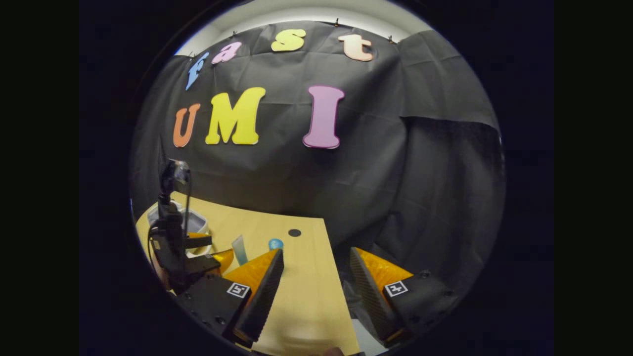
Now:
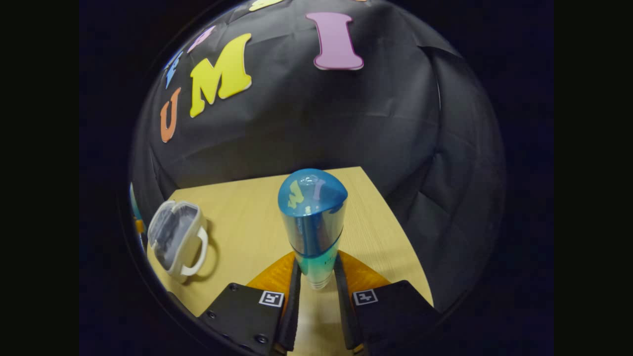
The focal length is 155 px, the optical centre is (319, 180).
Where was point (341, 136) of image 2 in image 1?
[313, 195]
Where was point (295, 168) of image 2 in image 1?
[276, 210]
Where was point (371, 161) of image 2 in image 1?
[332, 216]
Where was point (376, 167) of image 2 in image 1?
[335, 220]
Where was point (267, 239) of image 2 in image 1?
[247, 253]
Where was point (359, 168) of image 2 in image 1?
[321, 219]
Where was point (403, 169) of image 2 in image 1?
[359, 224]
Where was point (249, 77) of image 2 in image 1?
[257, 136]
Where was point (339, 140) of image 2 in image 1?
[311, 197]
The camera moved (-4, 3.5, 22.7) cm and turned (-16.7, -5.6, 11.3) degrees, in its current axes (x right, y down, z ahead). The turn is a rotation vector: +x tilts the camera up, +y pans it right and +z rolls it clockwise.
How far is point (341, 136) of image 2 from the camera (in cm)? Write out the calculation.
In image 1: (313, 195)
Lens distortion: too large to triangulate
Estimated depth ≈ 52.5 cm
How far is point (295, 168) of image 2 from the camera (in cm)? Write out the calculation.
In image 1: (276, 210)
Lens distortion: small
With the camera's turn undone = (276, 210) rotated by (16.7, 5.6, -11.3) degrees = (295, 171)
Disparity in y = 171 − 168 = 3 px, too small to triangulate
Estimated depth ≈ 59.2 cm
